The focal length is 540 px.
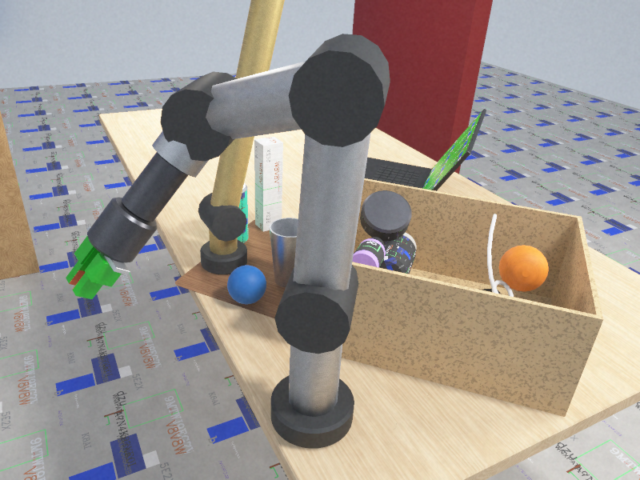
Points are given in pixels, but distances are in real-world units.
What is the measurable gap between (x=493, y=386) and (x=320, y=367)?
278 millimetres

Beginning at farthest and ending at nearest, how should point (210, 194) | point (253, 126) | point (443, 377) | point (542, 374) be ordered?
1. point (210, 194)
2. point (443, 377)
3. point (542, 374)
4. point (253, 126)

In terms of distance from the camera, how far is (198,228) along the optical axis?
3.784 ft

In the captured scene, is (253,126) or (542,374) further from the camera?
(542,374)

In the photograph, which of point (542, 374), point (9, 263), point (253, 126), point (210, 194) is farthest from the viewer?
point (9, 263)

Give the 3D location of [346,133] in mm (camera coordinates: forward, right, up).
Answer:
(476, 23, 95)

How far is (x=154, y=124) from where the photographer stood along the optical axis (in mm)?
1733

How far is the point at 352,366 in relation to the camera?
0.809 meters

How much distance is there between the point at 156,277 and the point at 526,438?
175.9cm

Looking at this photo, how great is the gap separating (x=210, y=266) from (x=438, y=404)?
47.8 cm

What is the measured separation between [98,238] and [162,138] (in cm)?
14.1

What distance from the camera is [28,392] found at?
64.08 inches

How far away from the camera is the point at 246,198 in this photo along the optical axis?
41.71 inches

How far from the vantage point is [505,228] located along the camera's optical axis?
0.953m

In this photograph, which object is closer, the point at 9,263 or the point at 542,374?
the point at 542,374

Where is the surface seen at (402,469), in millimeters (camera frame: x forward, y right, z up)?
(658, 100, -281)

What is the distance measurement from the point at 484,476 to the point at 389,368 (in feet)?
0.640

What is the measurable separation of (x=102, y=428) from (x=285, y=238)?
98.9cm

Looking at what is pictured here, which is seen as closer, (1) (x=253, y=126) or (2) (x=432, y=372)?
(1) (x=253, y=126)

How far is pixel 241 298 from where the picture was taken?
89.5cm

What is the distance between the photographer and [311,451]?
0.673 meters

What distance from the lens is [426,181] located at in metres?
1.396

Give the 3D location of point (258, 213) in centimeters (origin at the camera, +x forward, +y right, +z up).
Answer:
(115.0, -13.1, 5.7)
